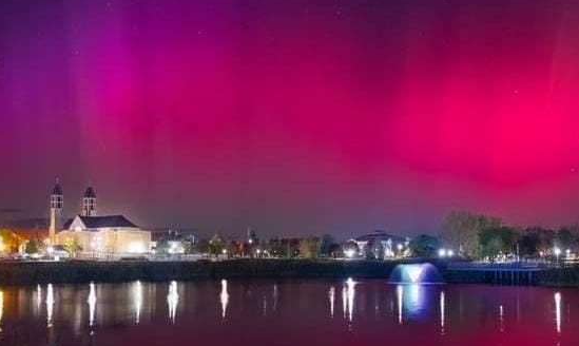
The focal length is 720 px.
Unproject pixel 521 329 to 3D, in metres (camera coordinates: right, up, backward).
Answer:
(19.95, -13.51, -63.26)

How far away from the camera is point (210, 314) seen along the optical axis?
71.2 m

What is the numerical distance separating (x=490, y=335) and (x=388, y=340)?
9304 mm

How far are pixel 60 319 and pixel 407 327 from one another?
1204 inches

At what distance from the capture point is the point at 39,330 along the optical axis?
55.1 metres

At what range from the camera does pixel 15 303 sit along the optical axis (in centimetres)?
7782

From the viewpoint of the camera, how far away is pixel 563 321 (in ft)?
228

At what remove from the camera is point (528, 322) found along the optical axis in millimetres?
68982

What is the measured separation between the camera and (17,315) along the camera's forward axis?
65053 millimetres

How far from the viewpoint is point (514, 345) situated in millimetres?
53841

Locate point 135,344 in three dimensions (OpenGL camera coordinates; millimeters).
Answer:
(-10738, -11948, -50148)

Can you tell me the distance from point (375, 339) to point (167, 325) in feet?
58.9

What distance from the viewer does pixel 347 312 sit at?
76073 mm

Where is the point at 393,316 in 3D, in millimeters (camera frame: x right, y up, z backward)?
(10315, -14295, -72352)

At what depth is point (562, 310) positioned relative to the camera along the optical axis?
262 ft

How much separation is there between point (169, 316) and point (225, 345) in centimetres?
1814
